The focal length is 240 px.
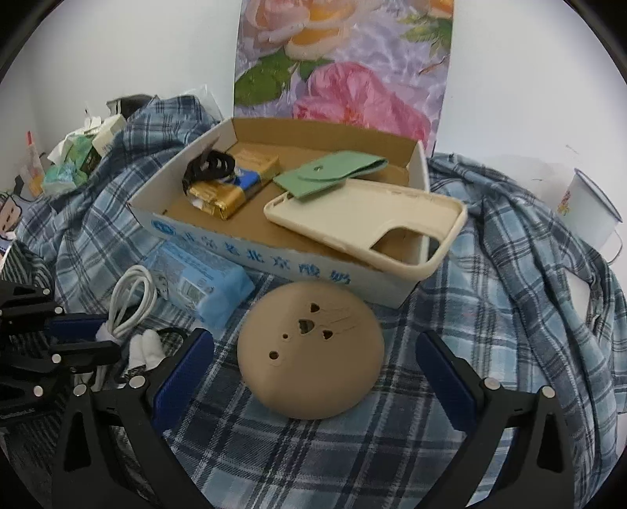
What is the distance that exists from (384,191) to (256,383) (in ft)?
0.50

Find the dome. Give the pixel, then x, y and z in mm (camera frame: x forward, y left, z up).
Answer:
(309, 349), at (119, 2, -45)

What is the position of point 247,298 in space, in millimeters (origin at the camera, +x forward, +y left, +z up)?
(156, 44, -25)

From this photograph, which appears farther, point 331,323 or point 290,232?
point 290,232

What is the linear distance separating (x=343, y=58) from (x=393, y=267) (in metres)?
0.27

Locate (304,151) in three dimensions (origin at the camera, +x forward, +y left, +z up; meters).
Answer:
(0.265, 0.010, 0.131)

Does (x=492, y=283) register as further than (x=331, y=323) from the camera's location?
Yes

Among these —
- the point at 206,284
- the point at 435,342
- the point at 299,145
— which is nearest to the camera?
the point at 435,342

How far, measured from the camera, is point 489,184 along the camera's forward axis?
182 mm

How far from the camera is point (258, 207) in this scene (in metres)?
0.21

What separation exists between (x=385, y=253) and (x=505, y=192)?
156mm

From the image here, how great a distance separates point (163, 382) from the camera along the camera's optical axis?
6.4 cm

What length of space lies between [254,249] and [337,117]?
0.721ft

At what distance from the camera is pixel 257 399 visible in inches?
4.52

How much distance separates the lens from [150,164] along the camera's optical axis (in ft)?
0.81

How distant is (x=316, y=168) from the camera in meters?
0.22

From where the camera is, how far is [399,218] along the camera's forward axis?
5.78 inches

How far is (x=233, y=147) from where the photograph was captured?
281mm
